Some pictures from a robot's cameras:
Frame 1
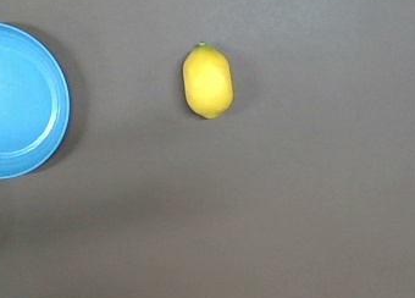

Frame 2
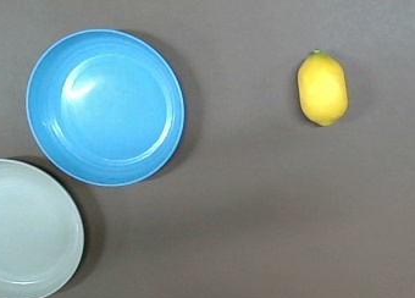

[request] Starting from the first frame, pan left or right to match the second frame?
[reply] left
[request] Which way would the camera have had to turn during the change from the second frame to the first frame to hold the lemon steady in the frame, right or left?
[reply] left
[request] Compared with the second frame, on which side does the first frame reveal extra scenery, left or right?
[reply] right
